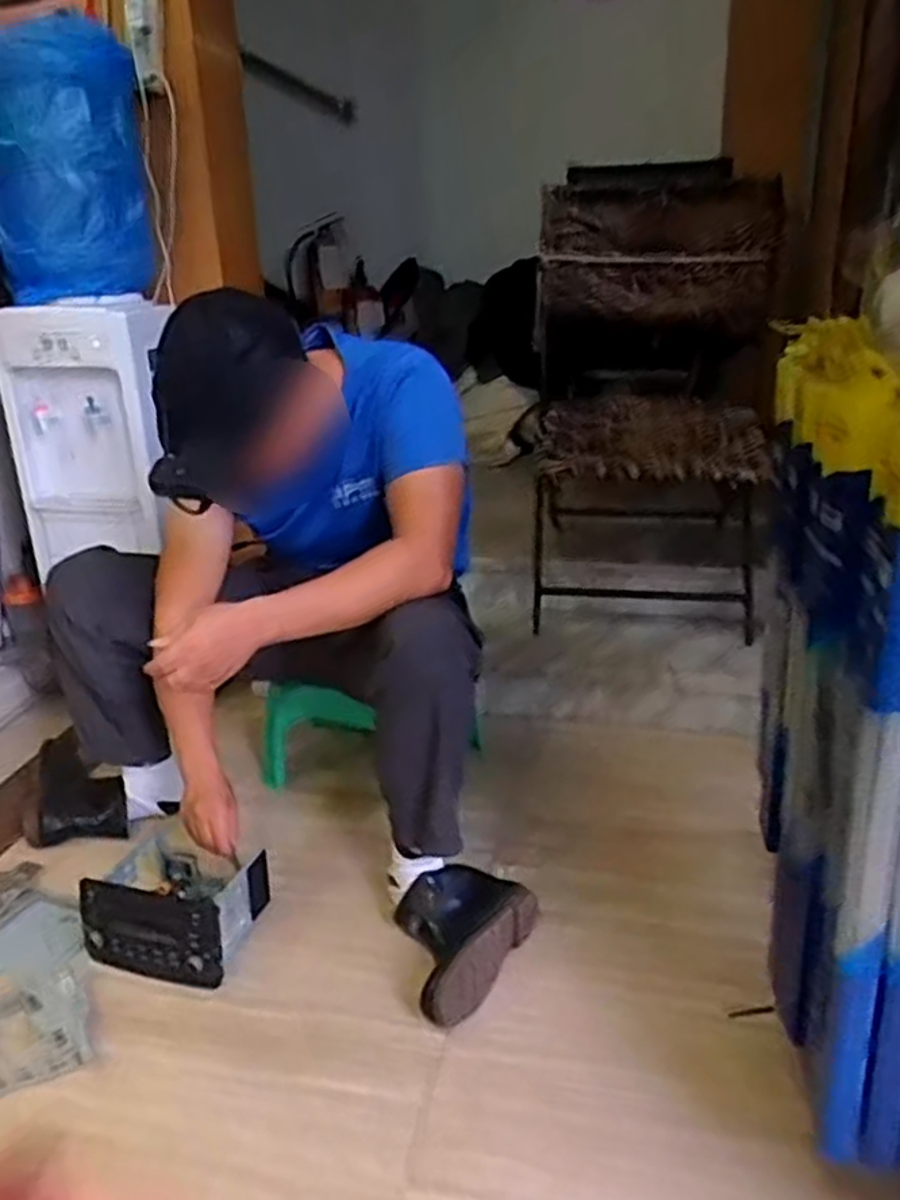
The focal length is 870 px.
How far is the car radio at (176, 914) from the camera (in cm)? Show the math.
Endpoints: (78, 900), (270, 900)
True size: about 27.2 cm
Size in the image = 270 - 78 = 192 px
Distance from the camera = focal length * true size / size in the image = 870 * 27.2 / 192 = 123.2 cm
